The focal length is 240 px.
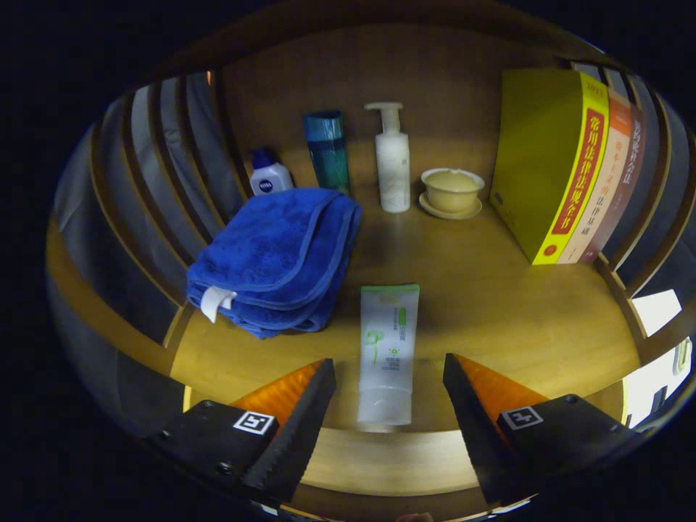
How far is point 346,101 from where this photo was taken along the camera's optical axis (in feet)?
0.898

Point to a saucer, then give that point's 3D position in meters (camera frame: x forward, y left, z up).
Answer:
[457,215], at (0.307, -0.154, 0.076)

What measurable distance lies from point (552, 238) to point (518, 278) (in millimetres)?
67

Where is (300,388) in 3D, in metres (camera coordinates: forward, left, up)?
(0.107, 0.028, -0.077)

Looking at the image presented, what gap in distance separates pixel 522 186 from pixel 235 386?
1.355ft

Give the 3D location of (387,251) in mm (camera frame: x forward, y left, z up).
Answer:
(293, -49, 14)

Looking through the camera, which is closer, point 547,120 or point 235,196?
point 547,120

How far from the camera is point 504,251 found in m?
0.250

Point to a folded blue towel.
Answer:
[278,261]

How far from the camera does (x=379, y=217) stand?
355 millimetres

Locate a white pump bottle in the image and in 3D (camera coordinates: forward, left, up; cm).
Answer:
(393, 163), at (30.3, -5.8, 15.8)

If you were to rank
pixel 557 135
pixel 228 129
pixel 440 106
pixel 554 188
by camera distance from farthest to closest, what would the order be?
pixel 228 129
pixel 440 106
pixel 554 188
pixel 557 135

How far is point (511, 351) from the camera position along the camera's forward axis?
0.158 meters

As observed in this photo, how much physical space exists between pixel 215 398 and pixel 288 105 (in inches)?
17.70

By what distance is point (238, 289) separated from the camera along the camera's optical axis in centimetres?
19.9

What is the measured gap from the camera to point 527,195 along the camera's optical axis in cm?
21.3

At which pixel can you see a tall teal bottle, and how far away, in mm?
(327, 151), 312 mm

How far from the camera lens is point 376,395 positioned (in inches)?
6.10

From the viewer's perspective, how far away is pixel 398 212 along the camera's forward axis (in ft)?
1.172

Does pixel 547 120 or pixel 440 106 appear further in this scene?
pixel 440 106

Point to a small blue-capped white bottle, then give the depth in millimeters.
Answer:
(270, 176), 351 millimeters

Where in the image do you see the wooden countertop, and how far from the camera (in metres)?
(499,304), 0.199 metres

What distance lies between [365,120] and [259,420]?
1.280 ft
